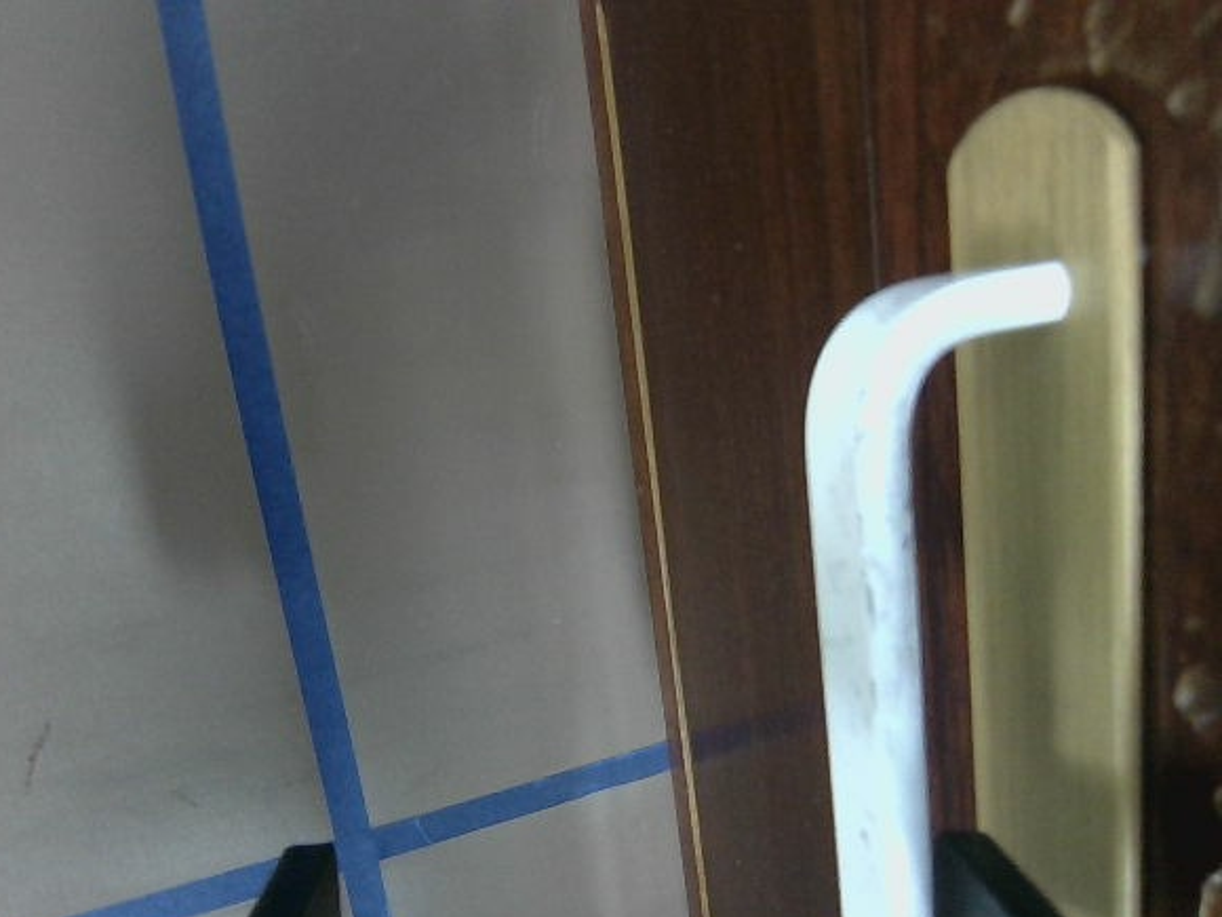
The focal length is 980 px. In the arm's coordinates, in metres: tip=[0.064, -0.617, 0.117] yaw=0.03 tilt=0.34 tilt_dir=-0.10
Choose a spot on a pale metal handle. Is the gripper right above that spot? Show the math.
Pale metal handle: pixel (864, 633)
Spot straight below the gripper: (458, 653)
Offset right in the picture ≈ 0.018 m
Offset up in the picture ≈ 0.045 m
Picture right, in the arm's axes = (cos(yaw), sin(yaw)) = (cos(0.03), sin(0.03)) = (1.000, 0.030)
Picture up, in the arm's axes = (-sin(yaw), cos(yaw)) = (-0.030, 1.000)
Move = offset right × picture right + offset up × picture up = 0.018 × (1.000, 0.030) + 0.045 × (-0.030, 1.000) = (0.017, 0.046) m
New position = tip + move = (0.064, -0.617) + (0.017, 0.046) = (0.081, -0.571) m
Distance to move = √(0.017² + 0.046²) = 0.049 m
Lined up (within 0.02 m)? 0.049 ≥ 0.02, so no
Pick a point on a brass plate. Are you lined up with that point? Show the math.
Brass plate: pixel (1056, 530)
Spot straight below the gripper: (458, 653)
Offset right in the picture ≈ 0.046 m
Offset up in the picture ≈ 0.058 m
Picture right, in the arm's axes = (cos(yaw), sin(yaw)) = (cos(0.03), sin(0.03)) = (1.000, 0.030)
Picture up, in the arm's axes = (-sin(yaw), cos(yaw)) = (-0.030, 1.000)
Move = offset right × picture right + offset up × picture up = 0.046 × (1.000, 0.030) + 0.058 × (-0.030, 1.000) = (0.044, 0.059) m
New position = tip + move = (0.064, -0.617) + (0.044, 0.059) = (0.108, -0.558) m
Distance to move = √(0.044² + 0.059²) = 0.074 m
Lined up (within 0.02 m)? 0.074 ≥ 0.02, so no
